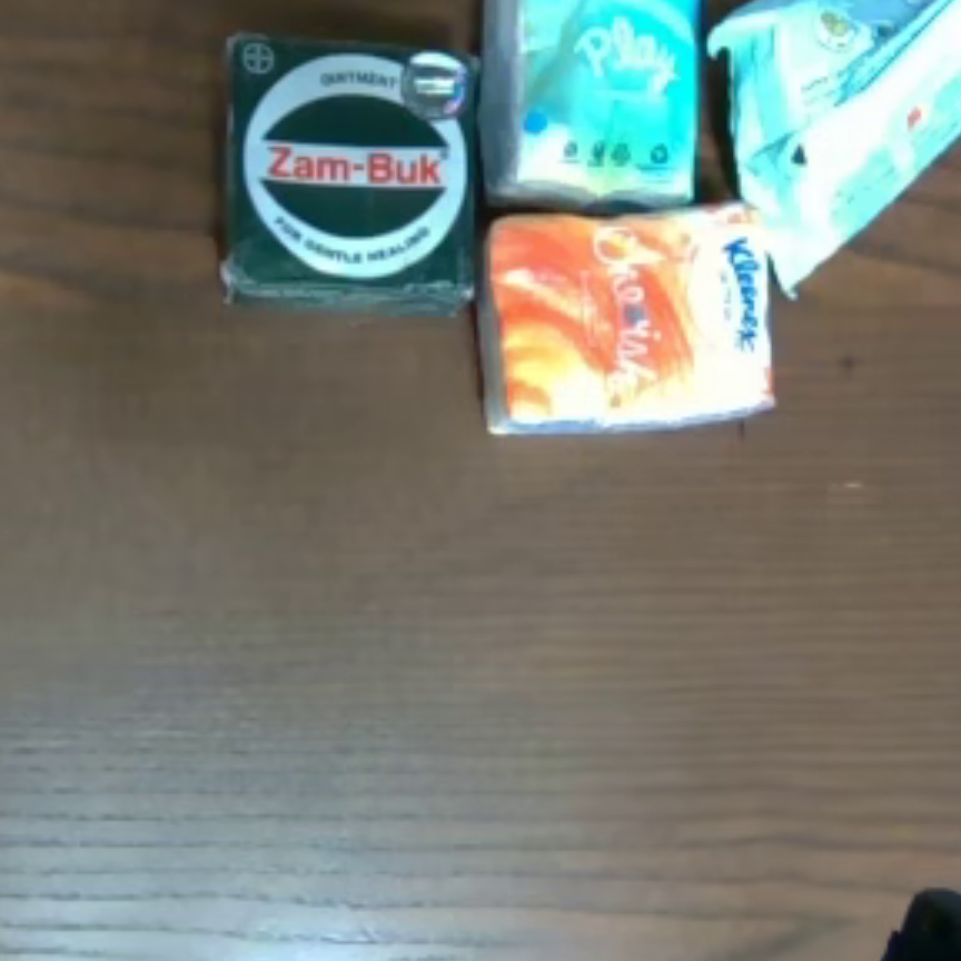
What's the grasp width for the green Zam-Buk tin?
=> 6.2 centimeters
Give me the range from the camera to the teal tissue pack at (x=595, y=31).
=> 26.7 centimeters
Tell me how far into the scene the green Zam-Buk tin sits, measured from the camera.
=> 26.9 centimeters
